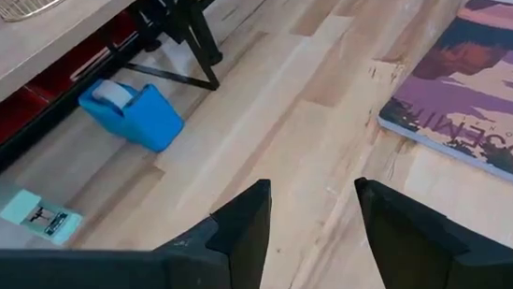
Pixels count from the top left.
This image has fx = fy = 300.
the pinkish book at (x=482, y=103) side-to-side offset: 17.3 centimeters right.
